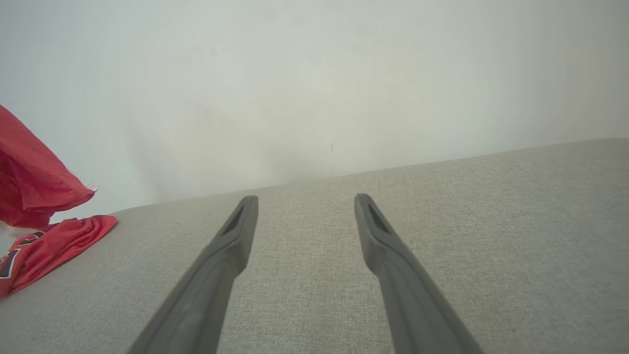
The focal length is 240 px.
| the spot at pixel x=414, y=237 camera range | 23.2 cm |
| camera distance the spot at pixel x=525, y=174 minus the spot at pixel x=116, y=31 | -22.5 cm |
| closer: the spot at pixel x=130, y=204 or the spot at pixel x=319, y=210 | the spot at pixel x=319, y=210 |
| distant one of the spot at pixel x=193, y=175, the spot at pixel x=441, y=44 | the spot at pixel x=193, y=175 |
